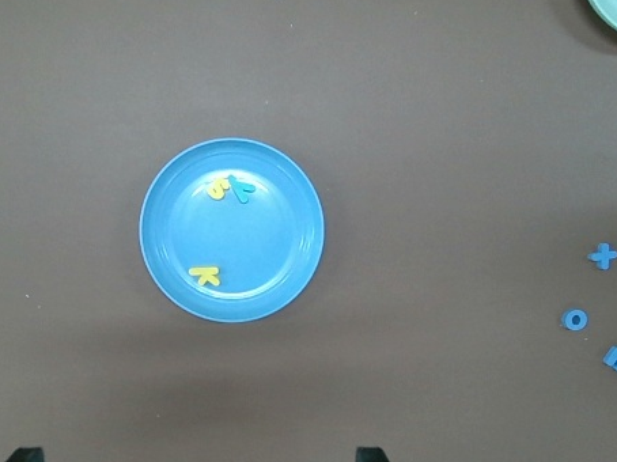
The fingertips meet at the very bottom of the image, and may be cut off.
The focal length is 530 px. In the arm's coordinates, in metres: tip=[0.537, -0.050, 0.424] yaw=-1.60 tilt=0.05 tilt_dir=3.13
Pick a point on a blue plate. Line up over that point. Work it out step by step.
Blue plate: at (233, 220)
Spot straight below the gripper: (225, 263)
Gap right in the picture ≈ 0.010 m
Gap up in the picture ≈ 0.047 m
Picture right, in the arm's axes = (cos(yaw), sin(yaw)) = (cos(-1.60), sin(-1.60)) = (-0.029, -1.000)
Picture up, in the arm's axes = (-sin(yaw), cos(yaw)) = (1.000, -0.029)
Move = gap right · picture right + gap up · picture up = 0.010 · (-0.029, -1.000) + 0.047 · (1.000, -0.029) = (0.047, -0.011) m
New position = tip + move = (0.537, -0.050) + (0.047, -0.011) = (0.584, -0.061) m
Length of the move = √(0.047² + (-0.011)²) = 0.048 m
Lined up before moving (within 0.02 m)? 0.048 ≥ 0.02, so no
